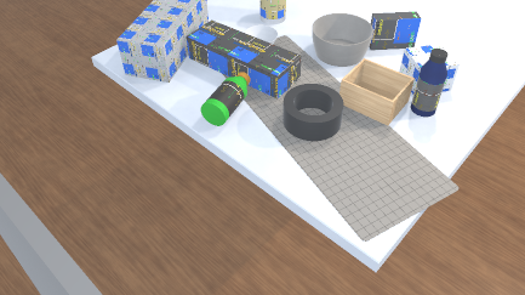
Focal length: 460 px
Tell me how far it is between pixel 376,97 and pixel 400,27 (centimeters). 26.4 centimetres.
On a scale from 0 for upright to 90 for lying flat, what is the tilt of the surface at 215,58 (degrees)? 0°.
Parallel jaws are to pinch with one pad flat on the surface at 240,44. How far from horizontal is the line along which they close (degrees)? 90°.
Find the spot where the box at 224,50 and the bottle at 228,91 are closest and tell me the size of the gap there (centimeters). 0.8 centimetres.
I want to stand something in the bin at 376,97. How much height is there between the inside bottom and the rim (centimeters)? 5.6 centimetres.
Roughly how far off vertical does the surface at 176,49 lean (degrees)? 0°.
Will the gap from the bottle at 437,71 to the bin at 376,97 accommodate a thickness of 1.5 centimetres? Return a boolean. False
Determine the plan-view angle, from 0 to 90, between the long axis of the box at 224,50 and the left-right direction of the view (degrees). 36°.
